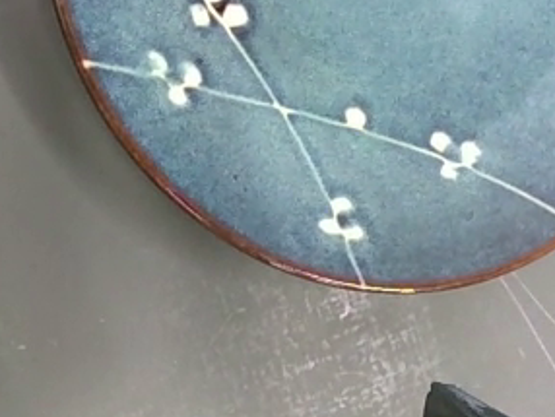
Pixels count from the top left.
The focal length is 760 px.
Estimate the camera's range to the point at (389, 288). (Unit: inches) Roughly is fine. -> Approximately 9 in.
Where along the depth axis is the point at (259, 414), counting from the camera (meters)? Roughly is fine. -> About 0.25 m.
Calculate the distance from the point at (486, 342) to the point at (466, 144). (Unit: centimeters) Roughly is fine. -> Straight line: 8 cm.
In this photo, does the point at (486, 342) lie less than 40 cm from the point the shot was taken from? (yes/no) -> Yes
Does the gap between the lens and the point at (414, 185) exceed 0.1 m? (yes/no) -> Yes
